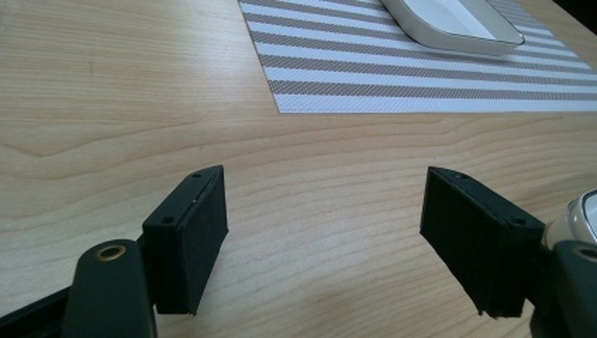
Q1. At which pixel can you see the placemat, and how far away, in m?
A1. 393,69, 0.229 m

